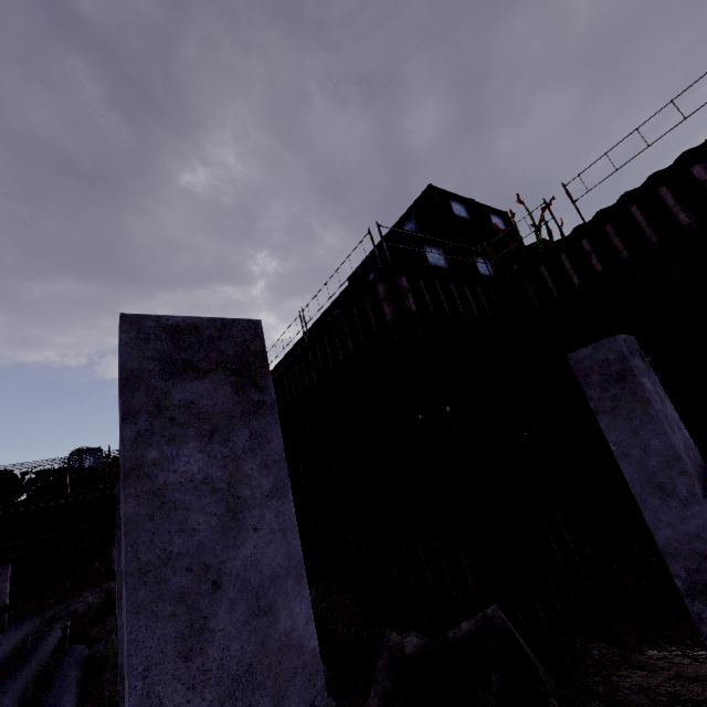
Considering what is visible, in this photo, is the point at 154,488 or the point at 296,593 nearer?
the point at 154,488

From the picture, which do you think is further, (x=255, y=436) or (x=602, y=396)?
(x=602, y=396)

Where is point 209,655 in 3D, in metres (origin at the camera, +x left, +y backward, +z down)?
(0.48, -1.17, 1.00)

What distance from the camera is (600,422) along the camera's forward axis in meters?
4.42

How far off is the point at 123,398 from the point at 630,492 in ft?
30.1

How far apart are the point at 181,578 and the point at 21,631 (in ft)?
51.4

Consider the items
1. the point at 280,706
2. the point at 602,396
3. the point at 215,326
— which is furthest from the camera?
the point at 602,396

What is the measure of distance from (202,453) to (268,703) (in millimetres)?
870

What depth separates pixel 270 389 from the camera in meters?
1.67

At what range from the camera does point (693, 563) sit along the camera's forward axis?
3.73 meters

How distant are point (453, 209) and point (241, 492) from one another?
1380 centimetres

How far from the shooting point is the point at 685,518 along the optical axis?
377 centimetres

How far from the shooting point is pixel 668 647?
5492mm

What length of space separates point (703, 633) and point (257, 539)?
5101 millimetres

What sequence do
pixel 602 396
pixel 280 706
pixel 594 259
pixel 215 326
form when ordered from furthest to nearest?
pixel 594 259 > pixel 602 396 > pixel 215 326 > pixel 280 706

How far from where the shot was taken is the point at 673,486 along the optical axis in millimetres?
3852

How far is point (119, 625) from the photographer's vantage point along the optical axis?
4.64m

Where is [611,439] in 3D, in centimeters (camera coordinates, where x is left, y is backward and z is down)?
(-316, -432, 105)

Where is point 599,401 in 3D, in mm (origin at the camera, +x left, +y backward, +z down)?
(-3077, -4426, 602)

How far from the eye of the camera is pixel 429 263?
35.3 feet

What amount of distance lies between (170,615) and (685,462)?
16.2 ft

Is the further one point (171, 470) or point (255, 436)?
point (255, 436)

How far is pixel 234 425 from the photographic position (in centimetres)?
152
